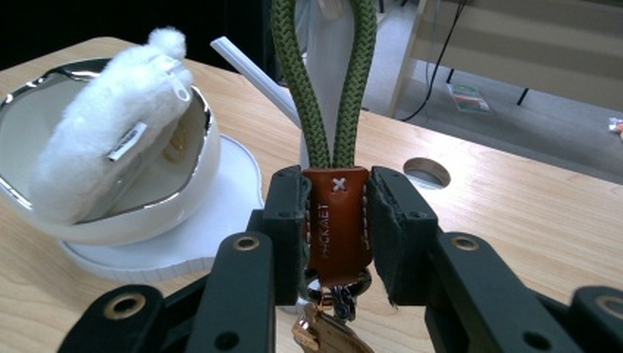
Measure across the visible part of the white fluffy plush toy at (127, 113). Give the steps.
Physical size ≈ 12.4 cm
Edge pixels: (36, 215), (184, 50)
Size in the image = √((184 − 36)² + (215 − 50)²) = 222 px
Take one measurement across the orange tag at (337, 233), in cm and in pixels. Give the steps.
Physical size ≈ 3.5 cm
Edge pixels: (335, 170), (340, 284)
Size in the image = √((340 − 335)² + (284 − 170)²) = 114 px
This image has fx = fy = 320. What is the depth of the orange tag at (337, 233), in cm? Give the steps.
Distance from the camera = focal length × physical size / size in the image = 320 × 3.5 / 114 = 9.8 cm
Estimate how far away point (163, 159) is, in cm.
28.1
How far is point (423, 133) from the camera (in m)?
0.39
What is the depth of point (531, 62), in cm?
121.1
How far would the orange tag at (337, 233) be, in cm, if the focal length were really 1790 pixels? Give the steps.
Distance from the camera = focal length × physical size / size in the image = 1790 × 3.5 / 114 = 55.0 cm
